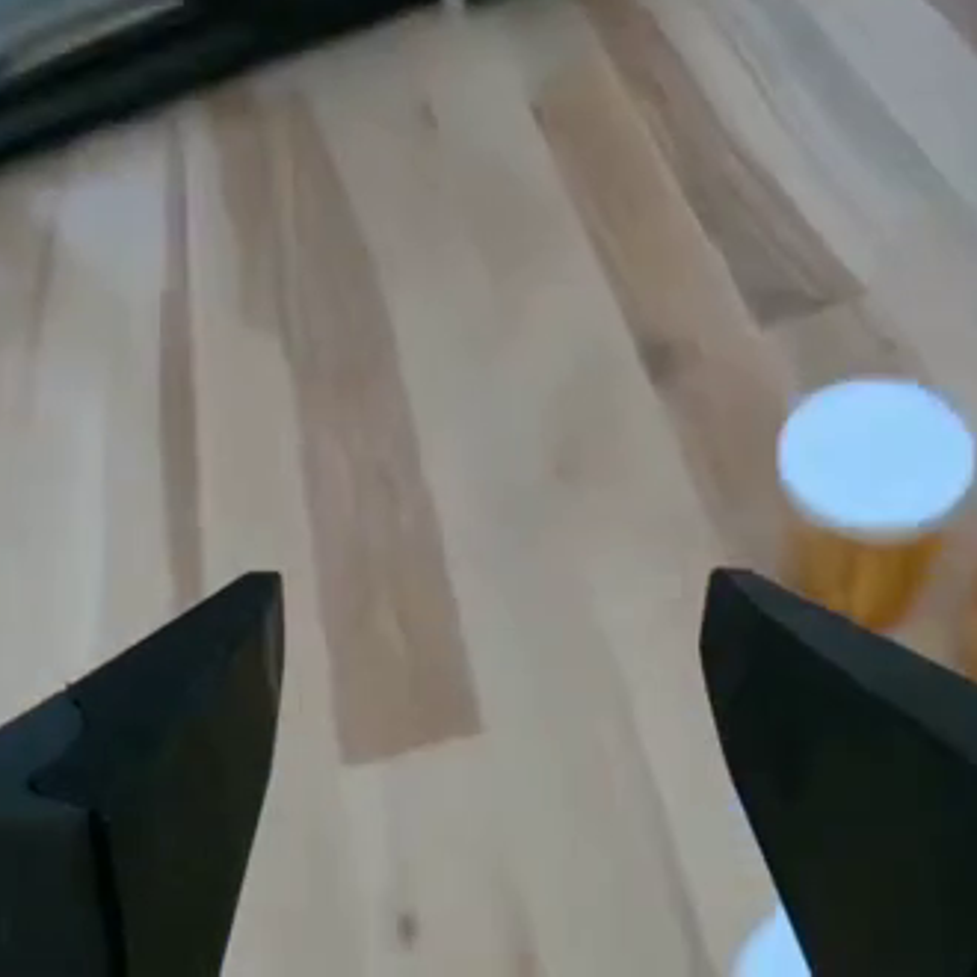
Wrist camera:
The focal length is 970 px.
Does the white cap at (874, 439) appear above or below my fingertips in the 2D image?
Above

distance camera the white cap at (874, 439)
24.1 centimetres

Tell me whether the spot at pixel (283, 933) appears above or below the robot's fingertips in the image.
Below

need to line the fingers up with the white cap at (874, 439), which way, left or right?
Right

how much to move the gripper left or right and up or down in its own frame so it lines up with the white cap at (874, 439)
Right 10.6 centimetres / down 2.6 centimetres

